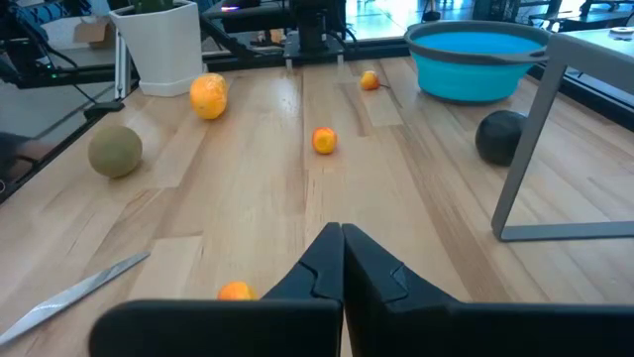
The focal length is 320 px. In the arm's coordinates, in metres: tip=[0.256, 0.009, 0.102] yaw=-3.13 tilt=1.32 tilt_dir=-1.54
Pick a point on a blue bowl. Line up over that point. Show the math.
Blue bowl: at (474, 56)
Going straight down, the gripper lands: below the image
Gap right in the image ≈ 0.182 m
Gap up in the image ≈ 0.331 m
Image right, in the arm's axes = (cos(yaw), sin(yaw)) = (cos(-3.13), sin(-3.13)) = (-1.000, -0.012)
Image up, in the arm's axes = (-sin(yaw), cos(yaw)) = (0.012, -1.000)
Move = gap right * image right + gap up * image up = 0.182 * (-1.000, -0.012) + 0.331 * (0.012, -1.000) = (-0.178, -0.333) m
Goal = tip + move = (0.256, 0.009) + (-0.178, -0.333) = (0.078, -0.324) m
Length of the move = sqrt((-0.178)^2 + (-0.333)^2) = 0.378 m
Lined up already (within 0.02 m)? 0.378 >= 0.02, so no
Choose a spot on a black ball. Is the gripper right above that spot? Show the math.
Black ball: at (498, 133)
Going straight down, the gripper lands: below the image
Gap right in the image ≈ 0.169 m
Gap up in the image ≈ 0.214 m
Image right, in the arm's axes = (cos(yaw), sin(yaw)) = (cos(-3.13), sin(-3.13)) = (-1.000, -0.012)
Image up, in the arm's axes = (-sin(yaw), cos(yaw)) = (0.012, -1.000)
Move = gap right * image right + gap up * image up = 0.169 * (-1.000, -0.012) + 0.214 * (0.012, -1.000) = (-0.166, -0.216) m
Goal = tip + move = (0.256, 0.009) + (-0.166, -0.216) = (0.090, -0.207) m
Length of the move = sqrt((-0.166)^2 + (-0.216)^2) = 0.272 m
Lined up (within 0.02 m)? 0.272 >= 0.02, so no
